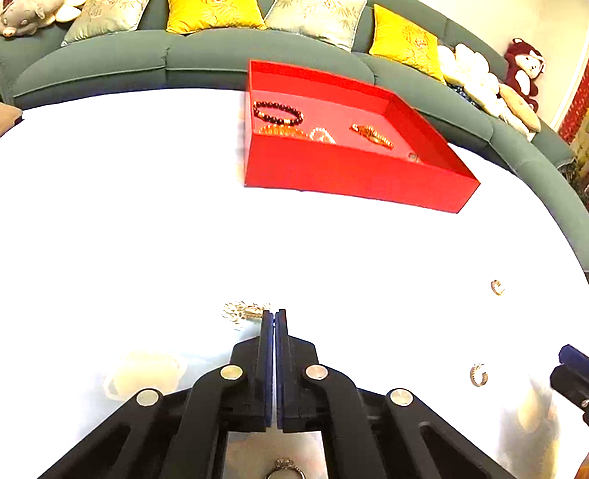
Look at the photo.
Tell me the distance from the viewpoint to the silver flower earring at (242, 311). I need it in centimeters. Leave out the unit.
14.2
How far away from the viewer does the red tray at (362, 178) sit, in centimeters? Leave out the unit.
21.6
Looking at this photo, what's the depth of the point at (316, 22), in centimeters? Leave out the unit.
90.5
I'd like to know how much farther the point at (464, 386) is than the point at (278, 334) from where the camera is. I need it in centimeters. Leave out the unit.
3.7
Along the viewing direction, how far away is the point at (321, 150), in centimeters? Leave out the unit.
19.0
